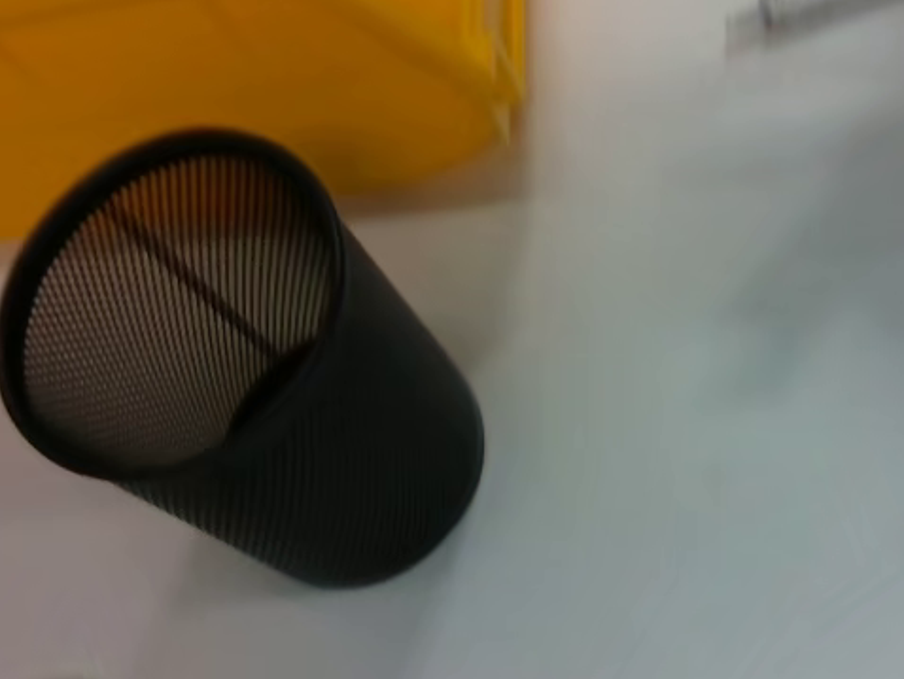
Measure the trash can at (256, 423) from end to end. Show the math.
Actual size ≈ 12.5 cm
Edge pixels: (80, 186), (373, 581)
Apparent size = sqrt((373 - 80)^2 + (581 - 186)^2) = 492 px
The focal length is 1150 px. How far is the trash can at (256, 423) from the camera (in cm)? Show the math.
Depth = focal length * actual size / apparent size = 1150 * 12.5 / 492 = 29.2 cm
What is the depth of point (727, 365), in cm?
32.2
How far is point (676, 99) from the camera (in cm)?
35.7
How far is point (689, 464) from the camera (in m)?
0.315
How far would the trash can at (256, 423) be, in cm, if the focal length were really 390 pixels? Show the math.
Depth = focal length * actual size / apparent size = 390 * 12.5 / 492 = 9.9 cm
